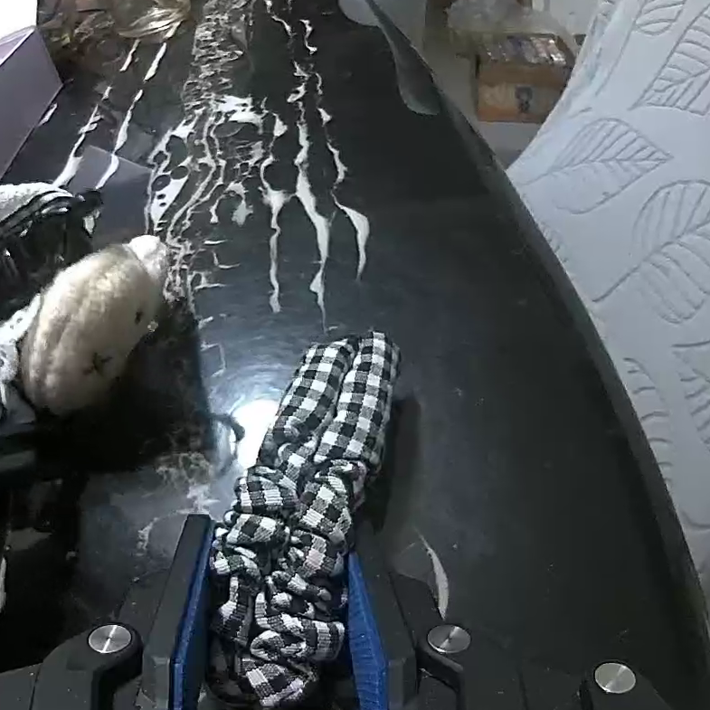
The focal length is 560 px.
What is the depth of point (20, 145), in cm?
32.3
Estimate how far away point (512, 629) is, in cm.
11.1
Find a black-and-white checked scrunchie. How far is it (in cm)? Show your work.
Location: (315, 474)
Edges: (228, 509), (351, 534)
Span in pixels = sqrt((351 - 228)^2 + (534 - 509)^2) = 126 px
Actual span ≈ 2.6 cm
Depth = focal length * actual span / span in pixels = 560 * 2.6 / 126 = 11.6 cm
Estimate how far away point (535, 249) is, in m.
0.180
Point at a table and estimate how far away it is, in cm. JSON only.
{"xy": [288, 128], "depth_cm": 25.5}
